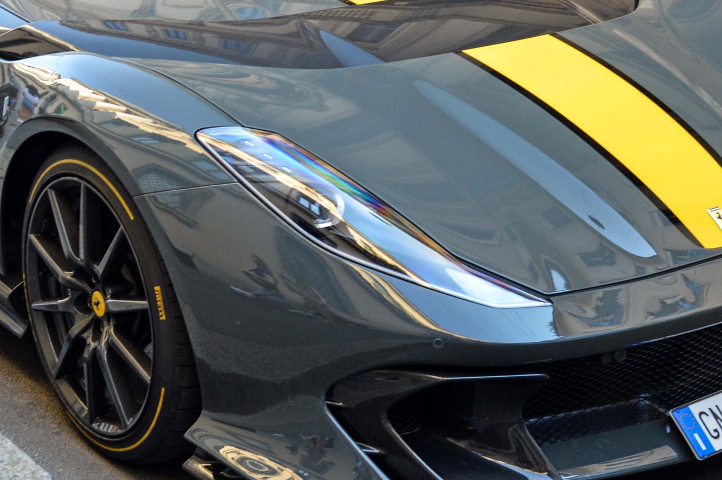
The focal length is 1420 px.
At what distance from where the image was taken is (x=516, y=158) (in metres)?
2.90

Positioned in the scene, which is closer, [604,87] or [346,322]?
[346,322]

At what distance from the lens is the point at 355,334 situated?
260cm

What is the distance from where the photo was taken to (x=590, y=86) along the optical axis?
10.4ft

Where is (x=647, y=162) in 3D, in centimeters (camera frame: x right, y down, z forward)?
(59, -16, 296)

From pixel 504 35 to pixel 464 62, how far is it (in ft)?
0.68

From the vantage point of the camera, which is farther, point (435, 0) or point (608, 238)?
point (435, 0)

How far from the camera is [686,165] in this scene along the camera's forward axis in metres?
2.99

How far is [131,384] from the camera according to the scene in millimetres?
3077

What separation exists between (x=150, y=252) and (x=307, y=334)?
40cm

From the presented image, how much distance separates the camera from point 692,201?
114 inches

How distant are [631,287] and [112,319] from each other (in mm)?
1103

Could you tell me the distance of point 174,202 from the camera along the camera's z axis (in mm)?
2779

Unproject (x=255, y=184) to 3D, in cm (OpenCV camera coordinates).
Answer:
(-20, -11, 272)

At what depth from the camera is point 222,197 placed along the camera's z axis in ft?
8.94

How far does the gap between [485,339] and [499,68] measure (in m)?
0.81

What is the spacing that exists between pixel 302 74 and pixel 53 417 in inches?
40.8

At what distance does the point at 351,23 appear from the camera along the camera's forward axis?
132 inches

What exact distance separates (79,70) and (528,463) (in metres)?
1.27

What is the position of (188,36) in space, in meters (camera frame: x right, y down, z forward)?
(-0.39, -0.47, 3.22)

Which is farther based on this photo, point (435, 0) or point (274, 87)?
point (435, 0)
